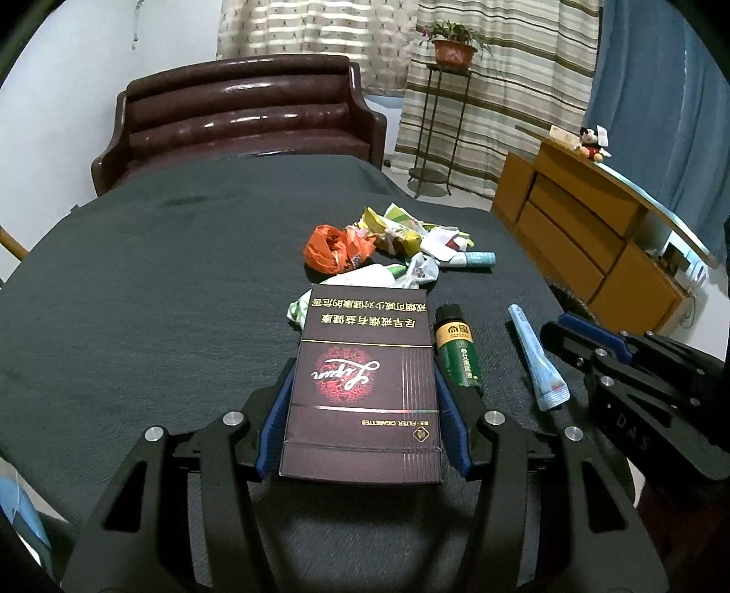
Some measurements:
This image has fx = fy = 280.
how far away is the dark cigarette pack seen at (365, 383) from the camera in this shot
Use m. 0.098
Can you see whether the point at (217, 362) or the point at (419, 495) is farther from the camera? point at (217, 362)
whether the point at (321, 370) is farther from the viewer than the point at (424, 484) yes
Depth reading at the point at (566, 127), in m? 1.304
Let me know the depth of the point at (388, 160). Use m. 2.231
